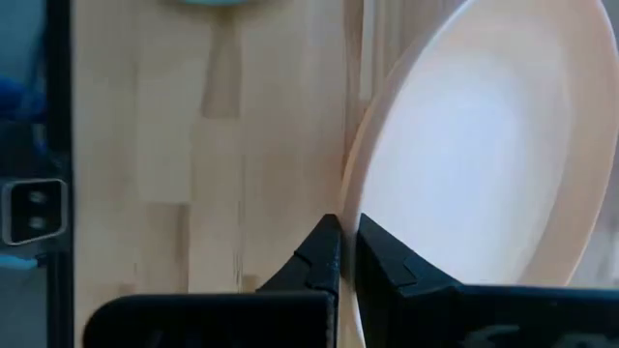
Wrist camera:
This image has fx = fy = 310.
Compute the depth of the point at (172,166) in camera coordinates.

25.2cm

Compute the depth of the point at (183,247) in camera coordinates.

25.6cm

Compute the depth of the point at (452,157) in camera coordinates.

13.9cm

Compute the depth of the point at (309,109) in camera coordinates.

25.0cm

